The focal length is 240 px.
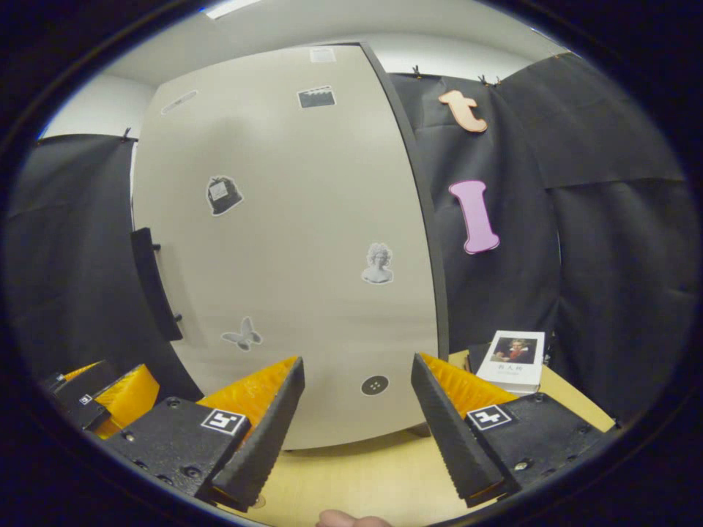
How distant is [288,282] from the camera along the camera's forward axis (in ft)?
0.644

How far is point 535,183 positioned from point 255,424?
3.376ft

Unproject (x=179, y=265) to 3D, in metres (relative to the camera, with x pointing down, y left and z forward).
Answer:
(0.001, 0.154, 0.169)

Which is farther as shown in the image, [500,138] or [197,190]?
[500,138]

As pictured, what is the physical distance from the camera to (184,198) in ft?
0.542

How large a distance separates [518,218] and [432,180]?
344 millimetres

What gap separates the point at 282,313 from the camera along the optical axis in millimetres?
198

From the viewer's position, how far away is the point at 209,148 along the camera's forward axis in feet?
0.542

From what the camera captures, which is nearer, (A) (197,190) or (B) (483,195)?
(A) (197,190)

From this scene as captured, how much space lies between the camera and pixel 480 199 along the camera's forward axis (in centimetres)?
66.1

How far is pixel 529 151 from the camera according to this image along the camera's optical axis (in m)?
0.640

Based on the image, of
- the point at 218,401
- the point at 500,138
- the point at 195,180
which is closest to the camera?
the point at 218,401

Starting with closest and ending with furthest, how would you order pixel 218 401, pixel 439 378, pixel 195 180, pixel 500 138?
pixel 218 401 → pixel 439 378 → pixel 195 180 → pixel 500 138

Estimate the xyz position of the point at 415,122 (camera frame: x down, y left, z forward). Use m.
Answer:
(-0.570, -0.227, 0.674)

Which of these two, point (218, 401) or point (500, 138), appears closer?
point (218, 401)

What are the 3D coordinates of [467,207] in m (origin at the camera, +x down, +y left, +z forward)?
(-0.204, -0.369, 0.665)

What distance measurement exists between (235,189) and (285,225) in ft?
0.196

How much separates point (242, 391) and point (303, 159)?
7.85 inches

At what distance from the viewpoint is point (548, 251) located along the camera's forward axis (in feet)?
2.115

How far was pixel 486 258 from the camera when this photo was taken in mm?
665

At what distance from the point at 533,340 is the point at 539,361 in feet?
0.283

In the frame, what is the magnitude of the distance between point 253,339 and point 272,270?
0.076 metres

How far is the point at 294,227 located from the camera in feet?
0.629
